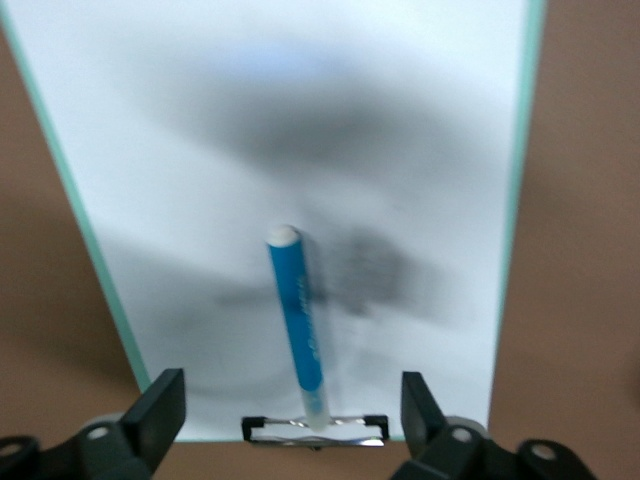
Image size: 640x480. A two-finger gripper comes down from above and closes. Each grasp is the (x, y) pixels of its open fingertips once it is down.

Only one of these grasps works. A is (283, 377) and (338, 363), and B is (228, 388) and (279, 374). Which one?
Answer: A

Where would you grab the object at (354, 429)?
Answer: [[276, 365], [341, 347]]

